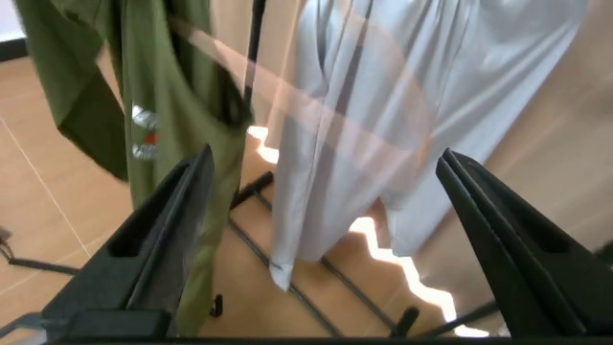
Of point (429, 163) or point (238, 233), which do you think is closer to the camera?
point (429, 163)

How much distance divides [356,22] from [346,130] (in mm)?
182

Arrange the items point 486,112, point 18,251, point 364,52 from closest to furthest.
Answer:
point 364,52 < point 486,112 < point 18,251

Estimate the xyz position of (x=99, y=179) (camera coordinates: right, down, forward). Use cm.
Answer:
(-81.7, 2.8, 123.4)

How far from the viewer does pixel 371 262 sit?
1.208m

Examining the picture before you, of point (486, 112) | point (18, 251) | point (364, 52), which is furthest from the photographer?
point (18, 251)

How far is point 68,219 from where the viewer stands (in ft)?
3.656

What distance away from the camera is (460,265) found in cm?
103.0

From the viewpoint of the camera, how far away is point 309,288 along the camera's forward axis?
1.108m

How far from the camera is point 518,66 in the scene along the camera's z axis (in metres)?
0.450

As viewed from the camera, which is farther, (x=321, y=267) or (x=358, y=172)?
(x=321, y=267)

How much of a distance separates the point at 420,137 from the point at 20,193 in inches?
54.66

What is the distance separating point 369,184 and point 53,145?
1.351 metres

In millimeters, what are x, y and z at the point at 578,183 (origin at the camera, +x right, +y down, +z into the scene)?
(604, 24, 677)

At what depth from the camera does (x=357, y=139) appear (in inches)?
20.79

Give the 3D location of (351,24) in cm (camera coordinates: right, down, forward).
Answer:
(5.7, -17.5, 36.5)

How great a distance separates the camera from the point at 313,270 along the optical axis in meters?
1.146

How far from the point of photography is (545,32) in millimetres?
402

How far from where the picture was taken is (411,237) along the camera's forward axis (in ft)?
2.843

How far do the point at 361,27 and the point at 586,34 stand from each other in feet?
1.542

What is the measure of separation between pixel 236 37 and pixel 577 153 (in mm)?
1085

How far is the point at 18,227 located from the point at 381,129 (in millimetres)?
1268

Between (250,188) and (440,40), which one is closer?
(440,40)
